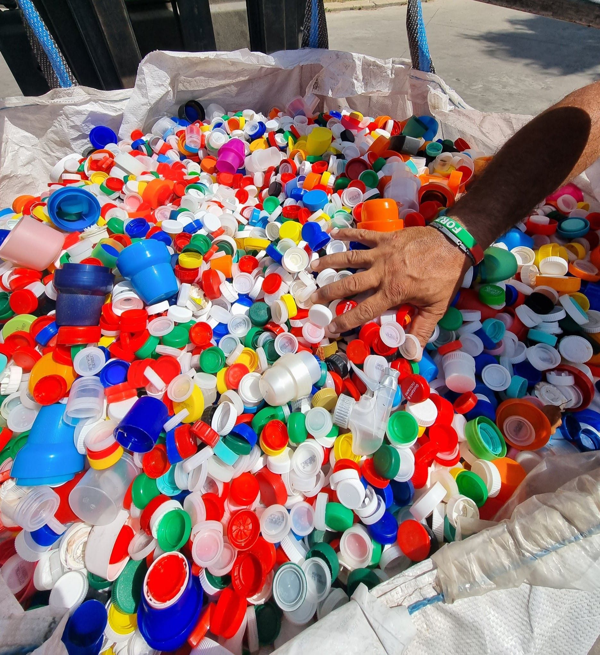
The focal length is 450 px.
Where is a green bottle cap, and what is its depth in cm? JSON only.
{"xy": [129, 586], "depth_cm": 36.2}
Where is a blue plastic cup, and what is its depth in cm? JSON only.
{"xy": [48, 451], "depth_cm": 38.8}
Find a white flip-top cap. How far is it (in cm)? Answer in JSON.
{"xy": [105, 548], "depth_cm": 37.4}
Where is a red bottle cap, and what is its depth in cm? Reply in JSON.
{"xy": [166, 577], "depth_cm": 34.5}
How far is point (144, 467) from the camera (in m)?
0.409
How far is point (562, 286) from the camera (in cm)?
52.6
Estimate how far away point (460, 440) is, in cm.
44.3
